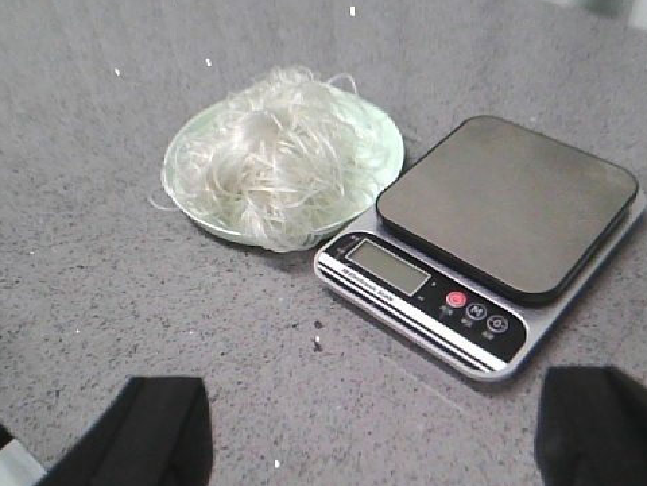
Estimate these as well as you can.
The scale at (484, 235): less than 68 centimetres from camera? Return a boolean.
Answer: true
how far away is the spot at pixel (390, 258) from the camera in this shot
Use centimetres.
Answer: ~42.4 centimetres
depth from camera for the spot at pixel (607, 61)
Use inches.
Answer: ~24.2 inches
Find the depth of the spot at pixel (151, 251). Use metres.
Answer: ~0.478 metres
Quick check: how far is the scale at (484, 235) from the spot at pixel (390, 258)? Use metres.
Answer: ~0.062 metres
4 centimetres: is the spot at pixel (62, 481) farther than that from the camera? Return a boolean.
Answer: true
